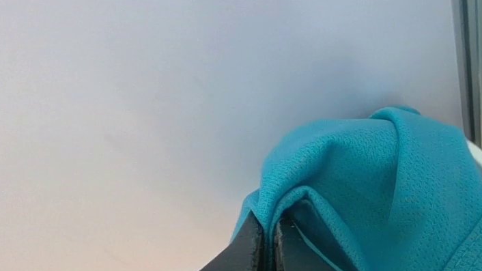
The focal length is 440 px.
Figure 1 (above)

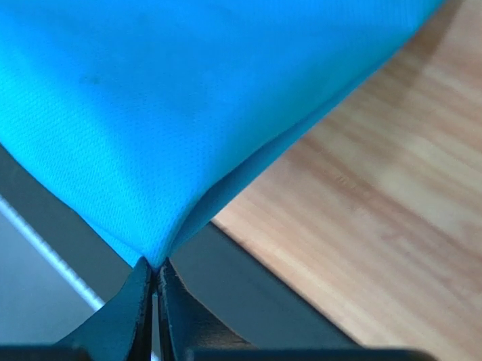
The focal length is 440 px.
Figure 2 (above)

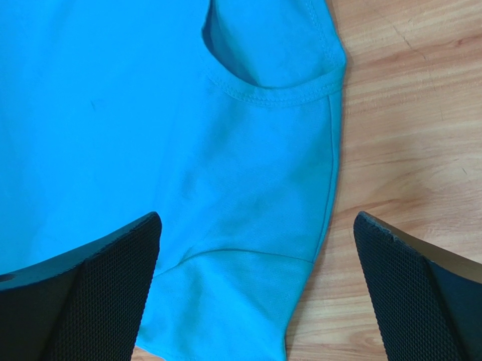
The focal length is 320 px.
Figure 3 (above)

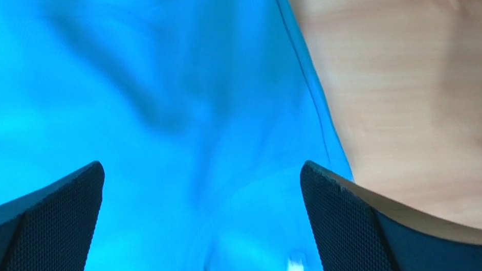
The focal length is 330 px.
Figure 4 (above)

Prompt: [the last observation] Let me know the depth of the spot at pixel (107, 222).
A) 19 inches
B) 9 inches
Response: B

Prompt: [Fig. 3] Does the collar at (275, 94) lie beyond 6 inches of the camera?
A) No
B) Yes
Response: B

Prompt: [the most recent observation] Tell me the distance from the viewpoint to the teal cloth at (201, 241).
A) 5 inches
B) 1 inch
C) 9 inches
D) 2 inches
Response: C

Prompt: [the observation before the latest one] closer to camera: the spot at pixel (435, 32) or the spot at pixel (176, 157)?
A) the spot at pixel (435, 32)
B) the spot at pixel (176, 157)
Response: A

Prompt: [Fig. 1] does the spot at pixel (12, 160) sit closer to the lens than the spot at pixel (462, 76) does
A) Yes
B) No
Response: A

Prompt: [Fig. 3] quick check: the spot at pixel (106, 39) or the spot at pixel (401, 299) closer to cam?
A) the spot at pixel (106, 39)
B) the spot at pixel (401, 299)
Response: B

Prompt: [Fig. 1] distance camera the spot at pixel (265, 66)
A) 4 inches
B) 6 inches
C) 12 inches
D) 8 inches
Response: C

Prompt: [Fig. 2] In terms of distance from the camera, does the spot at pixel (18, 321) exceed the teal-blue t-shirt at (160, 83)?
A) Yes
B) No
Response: A

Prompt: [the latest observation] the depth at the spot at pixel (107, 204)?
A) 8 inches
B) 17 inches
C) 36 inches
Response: A

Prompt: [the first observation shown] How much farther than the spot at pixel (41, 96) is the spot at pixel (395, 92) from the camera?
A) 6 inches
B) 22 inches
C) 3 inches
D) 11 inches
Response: C

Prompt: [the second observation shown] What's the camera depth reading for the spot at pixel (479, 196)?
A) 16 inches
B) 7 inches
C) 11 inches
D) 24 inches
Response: B

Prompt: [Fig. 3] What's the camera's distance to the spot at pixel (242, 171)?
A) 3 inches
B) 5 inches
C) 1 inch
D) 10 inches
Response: D

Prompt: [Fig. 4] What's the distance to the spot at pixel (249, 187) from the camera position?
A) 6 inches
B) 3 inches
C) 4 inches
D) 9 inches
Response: D

